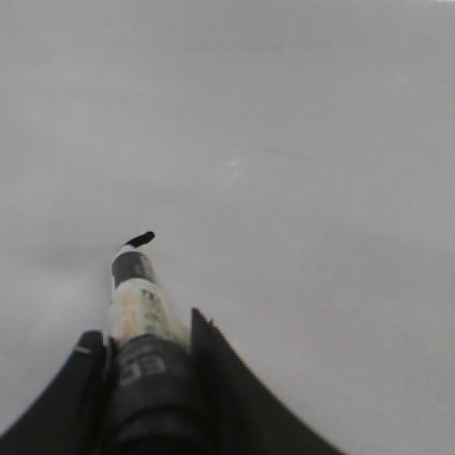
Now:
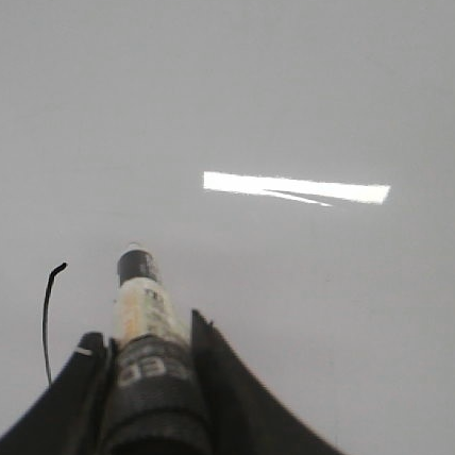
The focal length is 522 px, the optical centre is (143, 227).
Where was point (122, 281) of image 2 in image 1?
moved
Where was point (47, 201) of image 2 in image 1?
[100, 100]
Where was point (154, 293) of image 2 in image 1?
moved
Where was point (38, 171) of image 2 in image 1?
[82, 30]
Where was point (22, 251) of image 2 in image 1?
[51, 195]
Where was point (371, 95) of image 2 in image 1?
out of view
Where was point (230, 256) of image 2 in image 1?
out of view
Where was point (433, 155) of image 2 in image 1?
out of view
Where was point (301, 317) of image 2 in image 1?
out of view
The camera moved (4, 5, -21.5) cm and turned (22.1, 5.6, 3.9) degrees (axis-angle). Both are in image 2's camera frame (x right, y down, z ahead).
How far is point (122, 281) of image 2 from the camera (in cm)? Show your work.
In image 1: it moved, so can't triangulate
Depth by eye ≈ 15.9 cm
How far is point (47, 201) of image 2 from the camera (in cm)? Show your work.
In image 1: (100, 100)
Lens distortion: small
Corrected for the turn = (100, 100) rotated by (-22.1, -5.6, -3.9) degrees = (47, 309)
Parallax in y = 309 − 201 = 108 px
Pixels from centre = 309 − 227 = 82 px
Depth = (focal length × move down − pixels from centre × move ahead) ÷ parallax = (522 × 5 − 82 × (-21.5)) ÷ 108 = (2610 − (-1763)) ÷ 108 = 4373 ÷ 108 = 40.5 cm
